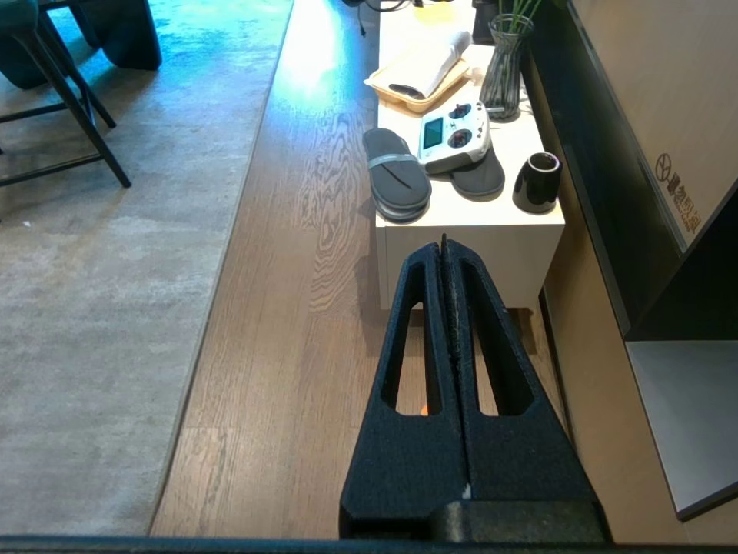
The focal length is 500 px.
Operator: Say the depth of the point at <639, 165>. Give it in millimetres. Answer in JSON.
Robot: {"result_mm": 797}
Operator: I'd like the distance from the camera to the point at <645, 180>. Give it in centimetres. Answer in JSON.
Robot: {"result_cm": 78}
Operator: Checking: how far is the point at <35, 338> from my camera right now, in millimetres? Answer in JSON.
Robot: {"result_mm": 1350}
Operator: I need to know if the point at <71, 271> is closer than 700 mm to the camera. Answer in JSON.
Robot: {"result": false}
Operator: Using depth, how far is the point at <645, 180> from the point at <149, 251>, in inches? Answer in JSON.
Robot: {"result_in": 53}
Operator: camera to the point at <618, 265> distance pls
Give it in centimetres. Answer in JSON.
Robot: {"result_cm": 88}
